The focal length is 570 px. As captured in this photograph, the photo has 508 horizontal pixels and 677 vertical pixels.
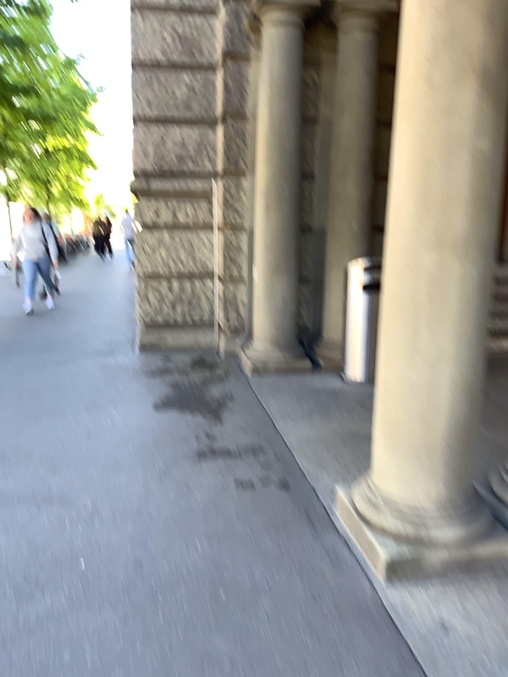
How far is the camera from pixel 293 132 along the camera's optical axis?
4.84 m

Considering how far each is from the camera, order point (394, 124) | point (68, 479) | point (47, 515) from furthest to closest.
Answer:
point (68, 479)
point (47, 515)
point (394, 124)

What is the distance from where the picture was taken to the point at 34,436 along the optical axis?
3672 mm

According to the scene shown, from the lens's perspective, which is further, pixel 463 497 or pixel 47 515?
pixel 47 515

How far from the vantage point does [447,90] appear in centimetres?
197

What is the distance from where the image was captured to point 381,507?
7.67 ft

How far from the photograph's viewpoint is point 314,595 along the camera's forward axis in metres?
2.13

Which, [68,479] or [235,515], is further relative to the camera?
[68,479]

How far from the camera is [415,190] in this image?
2078mm

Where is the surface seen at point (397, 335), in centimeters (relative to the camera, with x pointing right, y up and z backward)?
(55, 0, -220)

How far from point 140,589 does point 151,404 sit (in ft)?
7.29

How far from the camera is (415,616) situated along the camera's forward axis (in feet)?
6.62

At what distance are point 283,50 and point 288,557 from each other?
159 inches

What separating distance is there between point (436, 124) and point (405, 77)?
0.22 meters

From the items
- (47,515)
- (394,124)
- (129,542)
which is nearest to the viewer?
(394,124)

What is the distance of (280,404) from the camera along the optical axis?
435 cm

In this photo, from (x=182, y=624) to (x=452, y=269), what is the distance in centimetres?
159

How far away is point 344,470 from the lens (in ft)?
10.4

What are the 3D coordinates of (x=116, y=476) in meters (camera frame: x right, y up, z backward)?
(-0.77, -0.77, -3.13)

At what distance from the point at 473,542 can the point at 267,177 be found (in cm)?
351

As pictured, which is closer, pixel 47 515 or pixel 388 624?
pixel 388 624

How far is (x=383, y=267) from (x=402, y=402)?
0.53 meters

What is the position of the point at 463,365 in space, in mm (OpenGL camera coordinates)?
(788, -108, -2146)
